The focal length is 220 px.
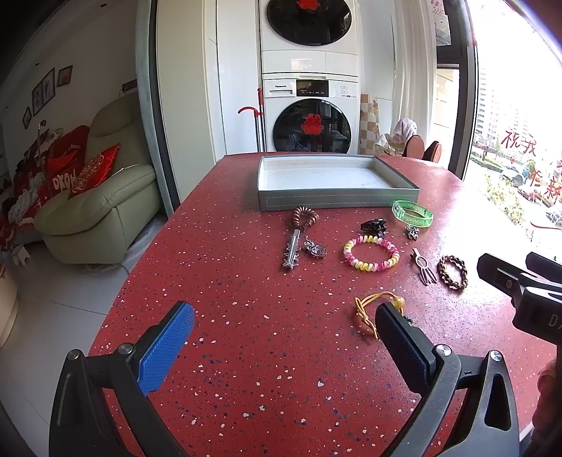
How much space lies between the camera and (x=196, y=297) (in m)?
0.211

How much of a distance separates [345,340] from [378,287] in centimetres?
7.4

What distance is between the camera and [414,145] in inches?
33.09

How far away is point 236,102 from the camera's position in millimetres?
1102

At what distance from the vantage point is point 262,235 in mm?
293

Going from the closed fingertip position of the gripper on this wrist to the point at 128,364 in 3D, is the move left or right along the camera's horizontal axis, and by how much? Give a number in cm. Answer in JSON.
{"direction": "left", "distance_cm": 5.7}

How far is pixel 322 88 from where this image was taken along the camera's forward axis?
1042 mm

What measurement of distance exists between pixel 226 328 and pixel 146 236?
128.8cm

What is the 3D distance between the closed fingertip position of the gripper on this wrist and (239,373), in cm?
8.0

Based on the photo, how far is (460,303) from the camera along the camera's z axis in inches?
6.95

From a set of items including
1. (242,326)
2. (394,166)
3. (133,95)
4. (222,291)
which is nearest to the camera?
(242,326)

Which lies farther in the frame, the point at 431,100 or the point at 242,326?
the point at 431,100

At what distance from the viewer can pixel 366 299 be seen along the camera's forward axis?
7.71 inches

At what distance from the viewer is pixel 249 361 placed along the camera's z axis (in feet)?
0.510

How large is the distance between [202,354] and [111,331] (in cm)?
11.9

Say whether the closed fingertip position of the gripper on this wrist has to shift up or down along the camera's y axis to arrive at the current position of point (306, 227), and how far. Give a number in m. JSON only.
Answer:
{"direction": "up", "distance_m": 0.053}

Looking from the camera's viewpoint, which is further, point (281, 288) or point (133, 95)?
point (133, 95)

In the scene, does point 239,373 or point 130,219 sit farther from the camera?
point 130,219

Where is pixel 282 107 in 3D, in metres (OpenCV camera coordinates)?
(-0.005, -0.792, 1.116)

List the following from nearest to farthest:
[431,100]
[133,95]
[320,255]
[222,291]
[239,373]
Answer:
[239,373]
[222,291]
[320,255]
[431,100]
[133,95]

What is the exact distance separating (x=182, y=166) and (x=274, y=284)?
3.514 feet

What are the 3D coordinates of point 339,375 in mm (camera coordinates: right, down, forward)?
(44, 105, 141)

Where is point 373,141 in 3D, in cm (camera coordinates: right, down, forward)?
(61.9, -68.4, 128.9)

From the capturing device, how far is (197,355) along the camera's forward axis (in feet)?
0.517

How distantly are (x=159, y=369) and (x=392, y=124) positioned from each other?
5.324 feet

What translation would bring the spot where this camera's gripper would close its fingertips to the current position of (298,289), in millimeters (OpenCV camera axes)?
(15, 15, 85)

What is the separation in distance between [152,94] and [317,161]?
0.980 m
